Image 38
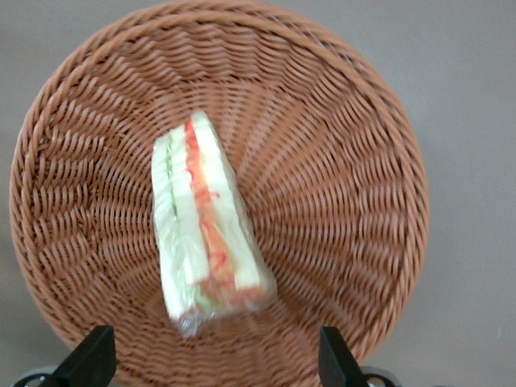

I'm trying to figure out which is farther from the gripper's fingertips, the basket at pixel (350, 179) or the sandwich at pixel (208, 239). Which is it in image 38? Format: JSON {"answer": "basket"}
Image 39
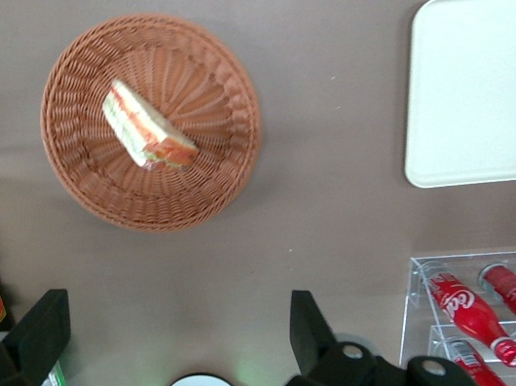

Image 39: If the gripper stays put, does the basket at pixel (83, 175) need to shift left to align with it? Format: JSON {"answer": false}
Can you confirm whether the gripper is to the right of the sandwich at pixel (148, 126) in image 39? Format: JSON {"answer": true}
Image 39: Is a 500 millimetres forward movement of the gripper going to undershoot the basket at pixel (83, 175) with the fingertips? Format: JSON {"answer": false}
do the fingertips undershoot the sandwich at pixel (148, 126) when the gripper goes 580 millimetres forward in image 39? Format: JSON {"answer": false}
